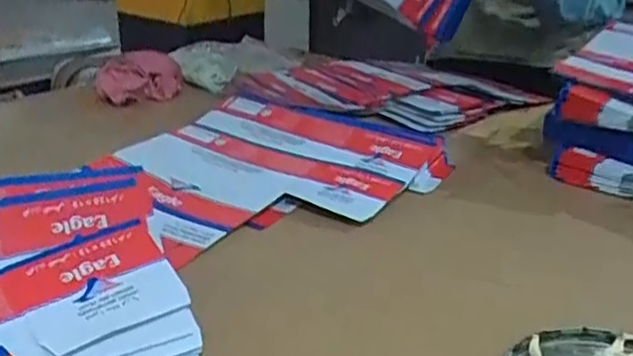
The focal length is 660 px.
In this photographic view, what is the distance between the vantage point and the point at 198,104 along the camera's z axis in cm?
105.8

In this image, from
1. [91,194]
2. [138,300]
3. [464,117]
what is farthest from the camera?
[464,117]

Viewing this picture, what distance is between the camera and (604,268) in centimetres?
73.4

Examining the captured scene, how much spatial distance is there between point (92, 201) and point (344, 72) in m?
0.59

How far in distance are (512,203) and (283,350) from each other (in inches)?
14.05

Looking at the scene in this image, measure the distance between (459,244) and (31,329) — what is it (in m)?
0.47

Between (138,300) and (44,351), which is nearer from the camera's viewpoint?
(44,351)

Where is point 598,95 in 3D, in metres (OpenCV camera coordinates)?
(0.350, -0.103, 0.814)

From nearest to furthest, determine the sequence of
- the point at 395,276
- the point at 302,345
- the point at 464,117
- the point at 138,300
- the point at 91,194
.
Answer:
the point at 138,300, the point at 91,194, the point at 395,276, the point at 302,345, the point at 464,117

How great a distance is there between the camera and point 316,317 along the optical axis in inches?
33.22

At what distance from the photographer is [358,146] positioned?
835 mm

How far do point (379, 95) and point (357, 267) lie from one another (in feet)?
1.15

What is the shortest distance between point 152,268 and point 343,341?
15.54 inches

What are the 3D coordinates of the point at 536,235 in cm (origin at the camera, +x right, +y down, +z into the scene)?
(25.0, 6.5, 74.5)

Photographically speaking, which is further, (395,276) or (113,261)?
(395,276)

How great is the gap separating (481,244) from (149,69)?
64.0 centimetres

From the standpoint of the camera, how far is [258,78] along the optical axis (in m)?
1.06

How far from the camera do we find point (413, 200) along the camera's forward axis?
2.570ft

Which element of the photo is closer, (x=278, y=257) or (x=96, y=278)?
(x=96, y=278)

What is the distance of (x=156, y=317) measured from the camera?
49.1cm

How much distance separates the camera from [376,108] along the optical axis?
39.55 inches

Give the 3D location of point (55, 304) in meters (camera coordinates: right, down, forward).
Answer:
(-0.194, 0.094, 0.488)

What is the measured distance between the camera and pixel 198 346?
487 millimetres
